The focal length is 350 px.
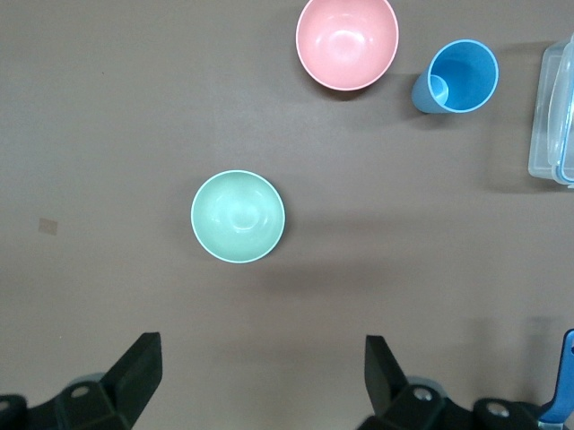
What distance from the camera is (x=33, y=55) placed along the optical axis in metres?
0.52

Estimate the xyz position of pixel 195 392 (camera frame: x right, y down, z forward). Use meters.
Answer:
(-0.164, 0.308, 0.600)

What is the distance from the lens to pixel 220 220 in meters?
0.53

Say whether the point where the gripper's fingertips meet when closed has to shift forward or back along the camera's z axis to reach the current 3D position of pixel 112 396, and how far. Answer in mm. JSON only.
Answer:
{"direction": "back", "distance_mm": 52}

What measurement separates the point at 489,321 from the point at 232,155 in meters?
0.49

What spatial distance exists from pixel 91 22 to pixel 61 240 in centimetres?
33.9

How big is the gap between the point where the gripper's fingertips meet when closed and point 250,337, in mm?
444

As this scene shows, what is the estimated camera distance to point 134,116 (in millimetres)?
527

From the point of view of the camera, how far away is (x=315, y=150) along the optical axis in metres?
0.53

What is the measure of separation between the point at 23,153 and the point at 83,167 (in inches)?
3.81

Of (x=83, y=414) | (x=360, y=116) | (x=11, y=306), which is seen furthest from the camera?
(x=11, y=306)

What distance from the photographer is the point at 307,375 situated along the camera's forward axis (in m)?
0.59

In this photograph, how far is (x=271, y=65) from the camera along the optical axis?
1.675 feet

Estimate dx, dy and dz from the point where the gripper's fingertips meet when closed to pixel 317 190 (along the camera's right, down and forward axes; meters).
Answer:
(0.055, -0.100, 0.376)

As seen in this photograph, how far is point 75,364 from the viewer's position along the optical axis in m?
0.60

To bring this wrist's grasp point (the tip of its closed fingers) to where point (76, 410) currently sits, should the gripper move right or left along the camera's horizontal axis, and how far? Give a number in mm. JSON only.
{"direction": "left", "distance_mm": 49}

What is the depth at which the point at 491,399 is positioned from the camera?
0.329 feet

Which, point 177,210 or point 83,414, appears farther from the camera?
point 177,210

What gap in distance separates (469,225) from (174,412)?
59.3 cm

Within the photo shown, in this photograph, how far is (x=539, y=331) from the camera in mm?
567

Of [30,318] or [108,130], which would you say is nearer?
[108,130]

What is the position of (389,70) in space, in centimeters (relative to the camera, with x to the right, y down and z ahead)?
(14.8, -21.5, 50.8)

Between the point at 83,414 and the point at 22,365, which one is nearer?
the point at 83,414

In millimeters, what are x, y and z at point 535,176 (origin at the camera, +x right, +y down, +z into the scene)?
(371, -61, 517)

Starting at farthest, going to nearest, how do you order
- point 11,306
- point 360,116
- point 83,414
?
point 11,306
point 360,116
point 83,414

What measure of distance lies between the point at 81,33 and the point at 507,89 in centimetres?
63.6

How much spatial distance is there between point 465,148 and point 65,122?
614mm
